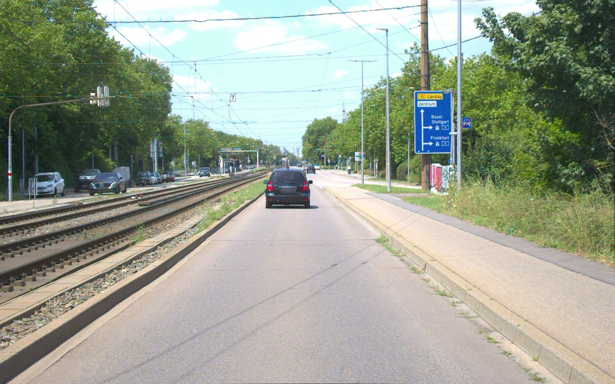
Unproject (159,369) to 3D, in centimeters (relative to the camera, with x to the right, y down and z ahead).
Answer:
(-114, 142, 860)

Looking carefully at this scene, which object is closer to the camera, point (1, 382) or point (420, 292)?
point (1, 382)

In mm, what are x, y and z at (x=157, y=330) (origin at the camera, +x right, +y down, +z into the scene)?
(-1434, 1373, 10631)

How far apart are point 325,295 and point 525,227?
8819mm

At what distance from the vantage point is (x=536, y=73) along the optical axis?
65.6 ft

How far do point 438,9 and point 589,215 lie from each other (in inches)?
1749

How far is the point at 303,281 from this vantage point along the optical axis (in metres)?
15.3

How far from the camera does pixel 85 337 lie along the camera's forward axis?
395 inches

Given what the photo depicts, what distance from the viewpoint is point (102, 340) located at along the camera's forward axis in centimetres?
992

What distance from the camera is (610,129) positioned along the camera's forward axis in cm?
1966

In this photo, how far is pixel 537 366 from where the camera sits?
867 centimetres

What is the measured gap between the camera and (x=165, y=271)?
16.1m

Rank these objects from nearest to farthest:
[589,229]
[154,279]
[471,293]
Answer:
[471,293] → [154,279] → [589,229]

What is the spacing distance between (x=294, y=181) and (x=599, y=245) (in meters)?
26.1

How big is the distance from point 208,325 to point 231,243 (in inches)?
475

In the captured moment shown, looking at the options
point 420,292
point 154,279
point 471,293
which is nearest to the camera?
point 471,293

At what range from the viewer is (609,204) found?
1847cm

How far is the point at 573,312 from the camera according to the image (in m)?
10.7

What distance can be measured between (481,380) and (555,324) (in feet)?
6.66

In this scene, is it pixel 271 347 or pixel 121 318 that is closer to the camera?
pixel 271 347

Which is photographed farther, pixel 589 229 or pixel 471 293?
pixel 589 229

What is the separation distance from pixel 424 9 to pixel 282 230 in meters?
35.1

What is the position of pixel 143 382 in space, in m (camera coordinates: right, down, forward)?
(-1.19, 1.42, 8.07)
